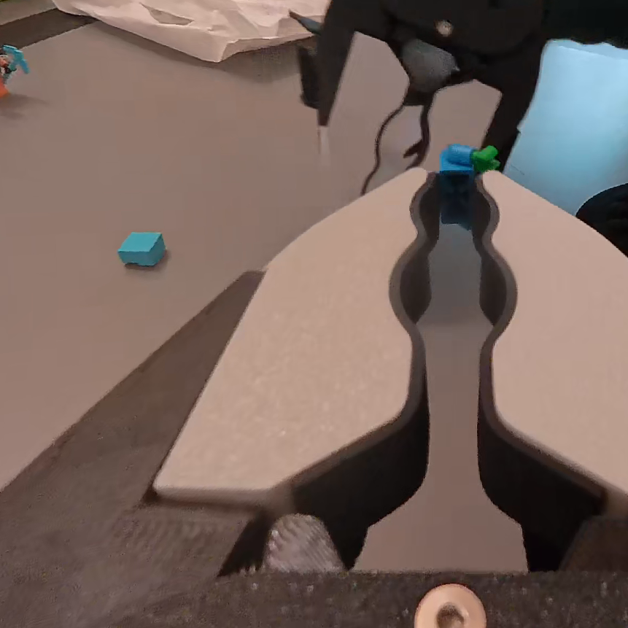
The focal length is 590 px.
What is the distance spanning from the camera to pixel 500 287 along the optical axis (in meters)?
0.093

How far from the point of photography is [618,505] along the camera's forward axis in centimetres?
6.1

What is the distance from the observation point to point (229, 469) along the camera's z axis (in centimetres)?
7.3

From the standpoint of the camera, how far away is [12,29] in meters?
0.514

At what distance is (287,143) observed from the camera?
387mm

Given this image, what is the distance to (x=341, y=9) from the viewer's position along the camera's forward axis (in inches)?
8.75

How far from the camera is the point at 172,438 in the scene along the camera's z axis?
77 millimetres
